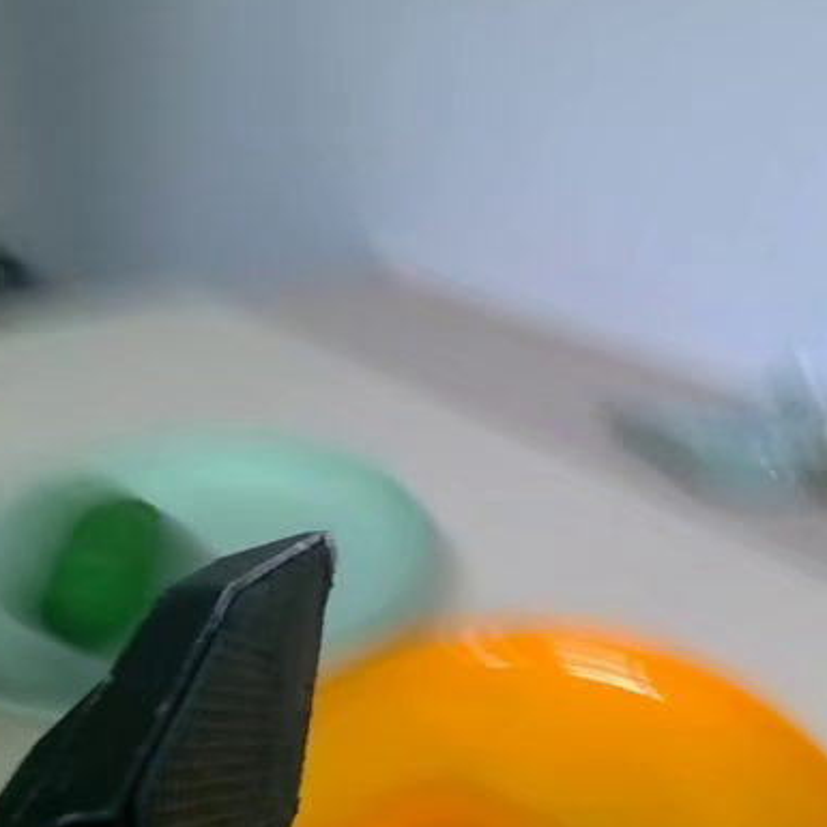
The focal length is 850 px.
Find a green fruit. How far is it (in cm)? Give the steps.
Position in the image: (102, 566)
Opposite edges: (62, 642), (149, 506)
Size in pixels = √((149 − 62)² + (642 − 506)²) = 161 px
Physical size ≈ 5.9 cm
Depth = focal length × physical size ÷ size in pixels = 850 × 5.9 ÷ 161 = 31.1 cm
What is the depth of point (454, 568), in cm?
39.4
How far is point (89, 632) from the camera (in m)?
0.314
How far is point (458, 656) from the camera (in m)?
0.316
